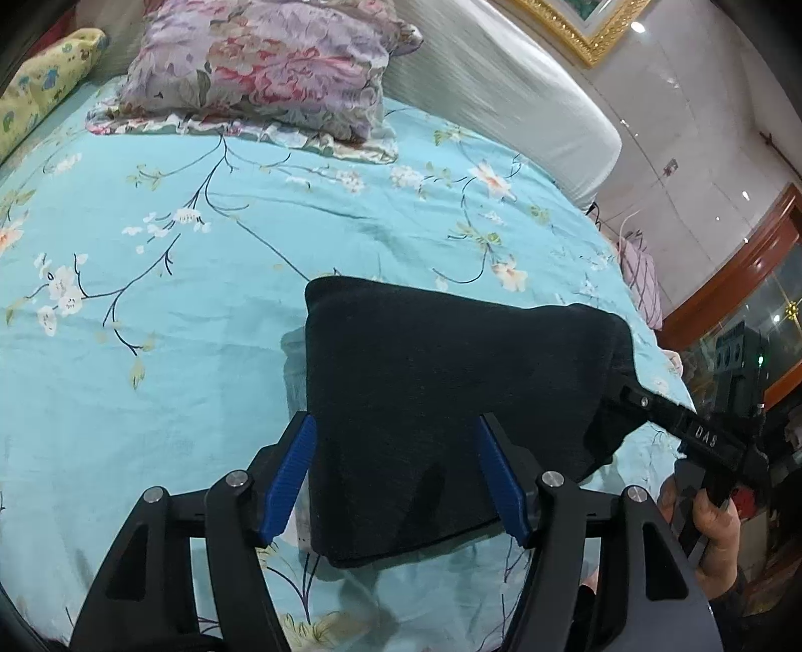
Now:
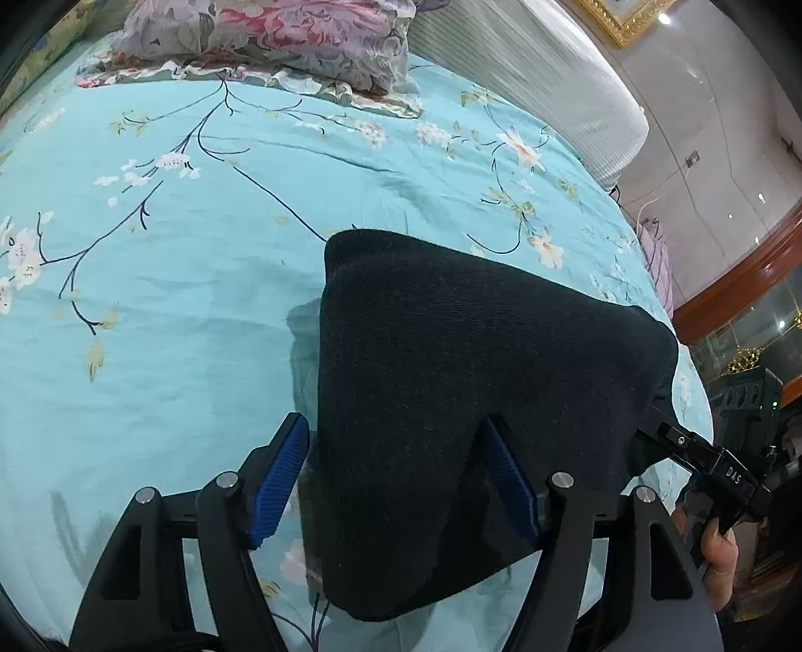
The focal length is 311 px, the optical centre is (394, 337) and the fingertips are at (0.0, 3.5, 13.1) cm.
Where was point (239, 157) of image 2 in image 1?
[241, 213]
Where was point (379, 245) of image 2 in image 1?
[338, 287]
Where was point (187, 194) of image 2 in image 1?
[202, 246]
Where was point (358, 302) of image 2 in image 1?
[333, 330]
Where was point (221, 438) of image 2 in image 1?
[236, 433]
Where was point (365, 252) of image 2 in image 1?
[329, 293]
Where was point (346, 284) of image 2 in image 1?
[319, 316]
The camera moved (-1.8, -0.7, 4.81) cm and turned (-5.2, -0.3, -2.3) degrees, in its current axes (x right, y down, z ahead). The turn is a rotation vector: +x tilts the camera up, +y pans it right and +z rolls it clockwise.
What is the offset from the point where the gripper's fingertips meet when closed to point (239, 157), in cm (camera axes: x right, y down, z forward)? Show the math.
Same point in image 1: (241, 213)
Lens distortion: too large to triangulate
Depth ≈ 17.3 cm
Right of the camera ≈ -11.0 cm
Down from the camera ≈ -12.8 cm
Offset = (right, down, depth) - fingertips = (-11.0, -12.8, 17.3) - (0.0, 3.5, 13.1) = (-11.0, -16.3, 4.2) cm
Between the fingers? no
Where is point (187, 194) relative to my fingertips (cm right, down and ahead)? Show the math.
Same point in image 1: (202, 246)
Lens distortion: too large to triangulate
Depth ≈ 14.3 cm
Right of the camera ≈ -12.6 cm
Down from the camera ≈ -8.7 cm
Offset = (right, down, depth) - fingertips = (-12.6, -8.7, 14.3) - (0.0, 3.5, 13.1) = (-12.6, -12.2, 1.2) cm
Between the fingers? no
